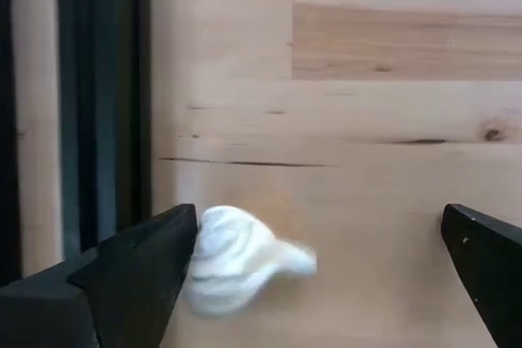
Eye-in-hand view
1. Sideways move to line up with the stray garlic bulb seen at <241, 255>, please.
It comes to 2.7 centimeters to the left.
